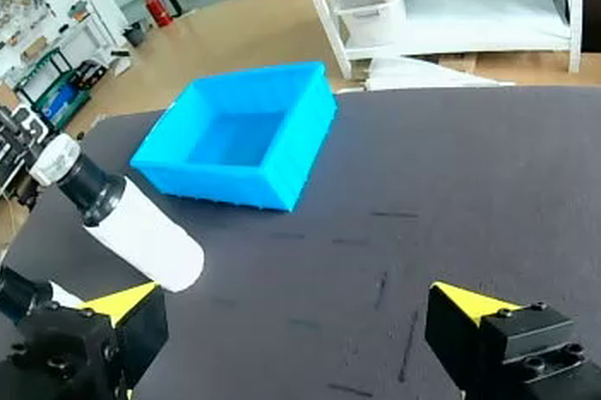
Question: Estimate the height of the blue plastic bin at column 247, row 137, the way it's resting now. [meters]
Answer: 0.069

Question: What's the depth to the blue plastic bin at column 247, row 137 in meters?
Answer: 0.486

